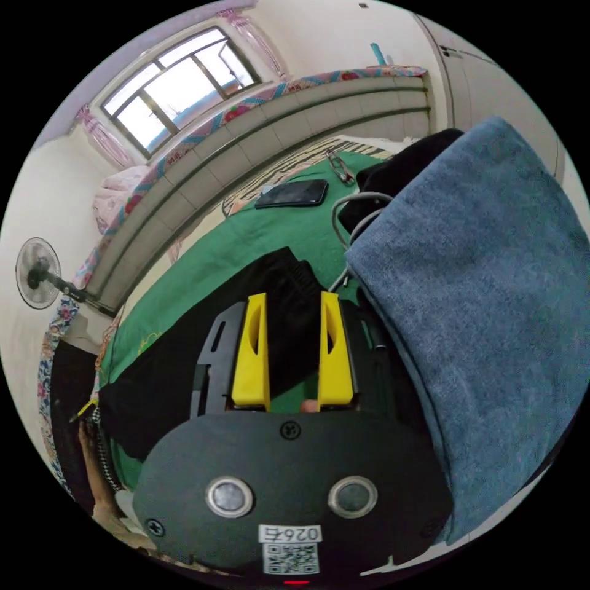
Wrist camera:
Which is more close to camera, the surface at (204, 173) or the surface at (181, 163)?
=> The surface at (181, 163).
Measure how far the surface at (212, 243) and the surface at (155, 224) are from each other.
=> 42.7 inches.
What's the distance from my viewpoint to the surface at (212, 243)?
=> 20.7 inches.
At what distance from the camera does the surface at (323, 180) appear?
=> 17.0 inches.
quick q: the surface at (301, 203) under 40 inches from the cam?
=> Yes.
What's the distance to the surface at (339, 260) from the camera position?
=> 12.5 inches.
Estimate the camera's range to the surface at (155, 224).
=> 41.2 inches.
